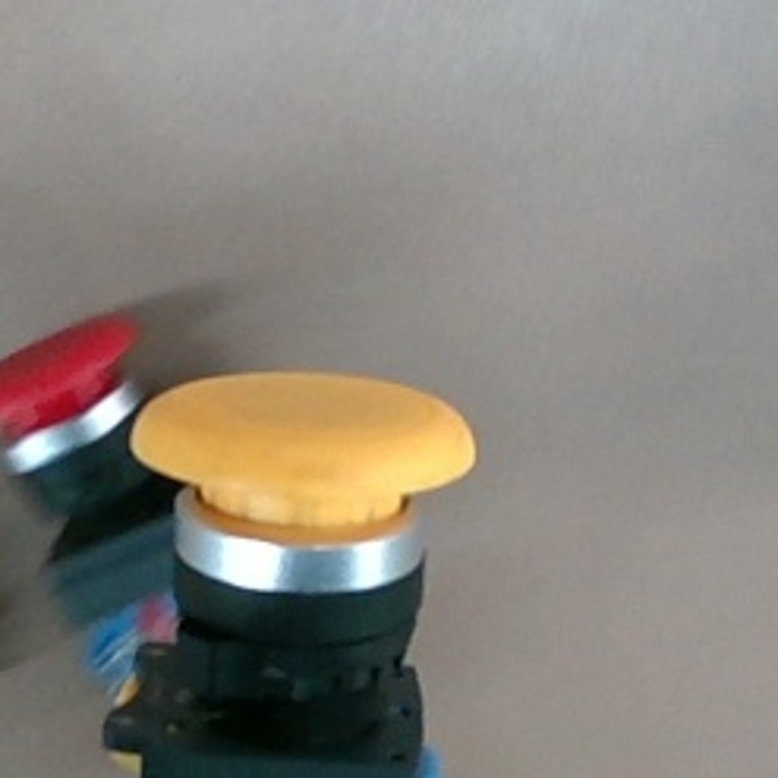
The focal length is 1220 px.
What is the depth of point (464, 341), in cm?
26.2
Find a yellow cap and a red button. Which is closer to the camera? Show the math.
Yellow cap: at (275, 448), depth ~ 14.2 cm
Red button: at (51, 379), depth ~ 23.1 cm
Compare the depths: 14.2 < 23.1
Answer: yellow cap
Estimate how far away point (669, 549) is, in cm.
27.6
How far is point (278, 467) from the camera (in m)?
0.14
